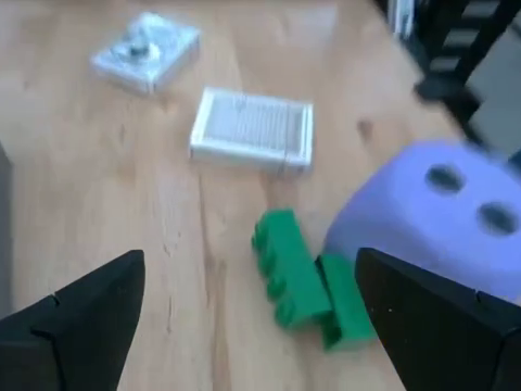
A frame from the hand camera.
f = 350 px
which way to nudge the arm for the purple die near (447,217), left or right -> right
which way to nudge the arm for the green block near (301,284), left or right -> right
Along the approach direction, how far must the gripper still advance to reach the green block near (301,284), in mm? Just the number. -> 65
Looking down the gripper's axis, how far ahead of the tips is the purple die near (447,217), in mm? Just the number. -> 45
